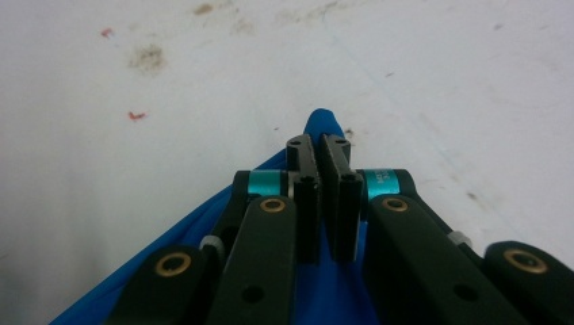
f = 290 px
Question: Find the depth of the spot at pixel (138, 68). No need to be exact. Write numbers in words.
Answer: Two hundred seventeen millimetres

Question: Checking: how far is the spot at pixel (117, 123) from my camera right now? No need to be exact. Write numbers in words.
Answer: One hundred ninety-three millimetres

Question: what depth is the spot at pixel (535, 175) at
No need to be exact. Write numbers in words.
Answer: One hundred fifty-seven millimetres

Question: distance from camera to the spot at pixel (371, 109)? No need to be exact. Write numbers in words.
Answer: One hundred eighty-six millimetres

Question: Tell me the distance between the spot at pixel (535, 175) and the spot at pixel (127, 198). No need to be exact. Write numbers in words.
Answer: Two hundred twenty-five millimetres

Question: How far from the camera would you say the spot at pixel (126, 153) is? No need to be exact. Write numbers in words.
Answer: One hundred eighty-one millimetres

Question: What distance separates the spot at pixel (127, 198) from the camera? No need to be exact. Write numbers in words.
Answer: One hundred sixty-seven millimetres

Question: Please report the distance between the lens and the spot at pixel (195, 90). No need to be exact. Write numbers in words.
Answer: Two hundred four millimetres

